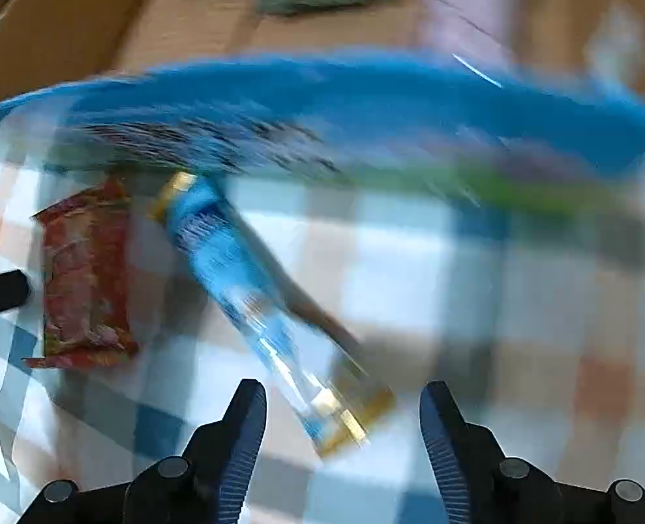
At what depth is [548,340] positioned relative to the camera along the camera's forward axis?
0.443 feet

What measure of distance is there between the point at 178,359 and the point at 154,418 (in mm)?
33

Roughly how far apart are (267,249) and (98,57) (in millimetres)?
210

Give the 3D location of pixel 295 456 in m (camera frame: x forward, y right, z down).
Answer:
(0.147, -0.011, 0.076)

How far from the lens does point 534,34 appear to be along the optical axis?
6.21 inches

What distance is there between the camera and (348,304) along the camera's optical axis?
0.153 meters

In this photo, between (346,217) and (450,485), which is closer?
(450,485)

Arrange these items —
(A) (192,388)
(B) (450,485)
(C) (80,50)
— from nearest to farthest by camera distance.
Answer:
1. (B) (450,485)
2. (A) (192,388)
3. (C) (80,50)

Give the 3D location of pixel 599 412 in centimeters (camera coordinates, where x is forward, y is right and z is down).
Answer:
(12.4, 10.8, 5.8)

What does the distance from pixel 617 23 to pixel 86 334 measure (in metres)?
0.325

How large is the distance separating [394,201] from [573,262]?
0.248 ft

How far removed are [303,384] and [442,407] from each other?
59mm

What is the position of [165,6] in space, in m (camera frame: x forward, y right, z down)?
(0.217, -0.107, -0.171)

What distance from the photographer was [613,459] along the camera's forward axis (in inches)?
4.65

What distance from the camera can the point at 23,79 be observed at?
184 mm

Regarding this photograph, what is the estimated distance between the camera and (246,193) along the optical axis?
170mm

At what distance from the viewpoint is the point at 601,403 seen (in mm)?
124

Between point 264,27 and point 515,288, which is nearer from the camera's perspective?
point 515,288

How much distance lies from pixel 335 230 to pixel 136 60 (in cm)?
17.6

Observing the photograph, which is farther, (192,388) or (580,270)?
(192,388)

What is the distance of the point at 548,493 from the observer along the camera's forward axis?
0.057 meters

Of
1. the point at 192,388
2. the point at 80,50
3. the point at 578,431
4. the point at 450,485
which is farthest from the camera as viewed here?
the point at 80,50

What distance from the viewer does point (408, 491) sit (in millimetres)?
136
